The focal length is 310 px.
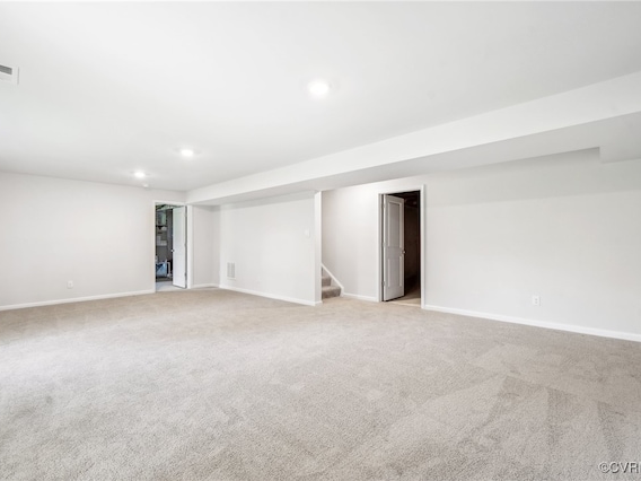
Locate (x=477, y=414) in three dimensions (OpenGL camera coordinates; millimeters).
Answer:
(1034, -1151, -2124)

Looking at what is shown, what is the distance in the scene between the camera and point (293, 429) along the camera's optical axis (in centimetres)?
192

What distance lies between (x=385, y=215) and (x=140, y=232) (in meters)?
5.23

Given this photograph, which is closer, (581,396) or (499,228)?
(581,396)

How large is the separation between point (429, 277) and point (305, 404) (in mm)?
3653

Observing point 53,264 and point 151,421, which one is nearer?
point 151,421

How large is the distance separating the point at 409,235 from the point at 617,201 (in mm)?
5256

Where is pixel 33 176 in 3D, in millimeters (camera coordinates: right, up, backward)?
(-5130, 1139, -5399)

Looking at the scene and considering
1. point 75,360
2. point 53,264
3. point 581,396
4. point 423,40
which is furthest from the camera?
point 53,264

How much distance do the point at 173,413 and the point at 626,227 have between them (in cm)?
502

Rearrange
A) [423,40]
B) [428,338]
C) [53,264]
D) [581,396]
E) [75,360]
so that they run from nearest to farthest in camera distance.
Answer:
[423,40]
[581,396]
[75,360]
[428,338]
[53,264]

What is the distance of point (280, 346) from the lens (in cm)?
344

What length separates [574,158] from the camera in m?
4.09

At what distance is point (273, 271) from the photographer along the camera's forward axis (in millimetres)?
6492

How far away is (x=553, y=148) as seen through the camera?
318cm

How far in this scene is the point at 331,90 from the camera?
8.28 feet

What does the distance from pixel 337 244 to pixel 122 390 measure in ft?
16.0

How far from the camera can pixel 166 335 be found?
3.77 metres

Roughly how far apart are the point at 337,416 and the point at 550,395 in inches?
63.5

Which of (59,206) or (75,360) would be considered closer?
(75,360)

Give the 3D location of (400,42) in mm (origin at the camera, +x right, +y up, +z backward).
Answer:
(482, 1213, -1947)

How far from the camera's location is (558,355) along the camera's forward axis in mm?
3236

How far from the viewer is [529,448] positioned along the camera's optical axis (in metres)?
1.79
